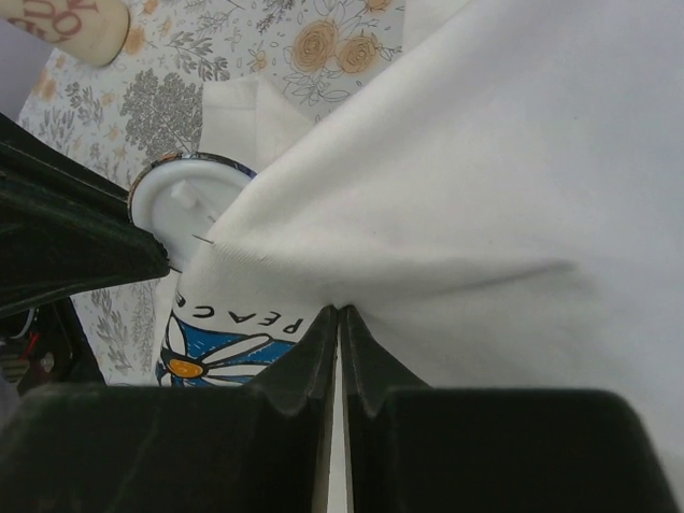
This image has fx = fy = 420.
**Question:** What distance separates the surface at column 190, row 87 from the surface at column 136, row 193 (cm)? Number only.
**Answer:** 30.7

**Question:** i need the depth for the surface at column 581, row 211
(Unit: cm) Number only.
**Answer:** 19.4

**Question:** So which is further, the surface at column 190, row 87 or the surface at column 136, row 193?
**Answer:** surface at column 190, row 87

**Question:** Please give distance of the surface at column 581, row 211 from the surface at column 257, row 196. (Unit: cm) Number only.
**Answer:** 15.6

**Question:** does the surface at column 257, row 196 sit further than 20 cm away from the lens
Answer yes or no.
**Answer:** No.

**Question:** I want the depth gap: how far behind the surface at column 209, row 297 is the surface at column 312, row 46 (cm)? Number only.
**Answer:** 17.7

